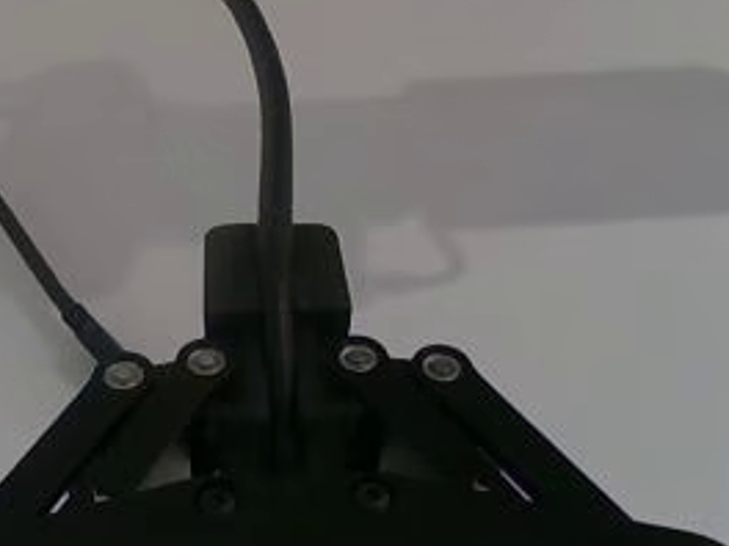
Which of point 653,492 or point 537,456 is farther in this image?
point 653,492

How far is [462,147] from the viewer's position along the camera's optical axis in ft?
1.133

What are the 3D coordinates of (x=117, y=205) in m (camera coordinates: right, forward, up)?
(-0.075, 0.323, 0.020)

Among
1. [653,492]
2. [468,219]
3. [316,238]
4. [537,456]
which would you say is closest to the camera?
[537,456]

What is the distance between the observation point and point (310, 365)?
0.495ft

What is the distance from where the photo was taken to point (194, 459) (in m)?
0.142

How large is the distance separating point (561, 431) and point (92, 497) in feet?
0.584

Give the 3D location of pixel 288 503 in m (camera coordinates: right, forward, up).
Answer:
(-0.008, 0.112, -0.023)

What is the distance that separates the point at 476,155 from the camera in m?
0.343

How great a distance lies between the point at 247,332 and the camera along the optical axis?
0.500 ft

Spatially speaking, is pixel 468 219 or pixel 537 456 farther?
pixel 468 219

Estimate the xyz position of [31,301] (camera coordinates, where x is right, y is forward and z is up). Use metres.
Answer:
(-0.093, 0.299, -0.008)

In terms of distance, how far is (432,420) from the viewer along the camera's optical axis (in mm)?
143

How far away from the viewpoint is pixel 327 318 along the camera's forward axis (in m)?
0.155

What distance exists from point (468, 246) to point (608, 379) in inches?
2.13

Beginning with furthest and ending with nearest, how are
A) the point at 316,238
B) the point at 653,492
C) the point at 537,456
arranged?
the point at 653,492 → the point at 316,238 → the point at 537,456

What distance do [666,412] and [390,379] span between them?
16.0 centimetres

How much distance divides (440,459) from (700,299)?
0.636ft

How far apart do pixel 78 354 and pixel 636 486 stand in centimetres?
14.4

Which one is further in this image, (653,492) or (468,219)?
(468,219)

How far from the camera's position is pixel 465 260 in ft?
1.038

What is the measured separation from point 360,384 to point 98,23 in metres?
0.270

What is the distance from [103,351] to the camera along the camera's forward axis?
0.939 feet
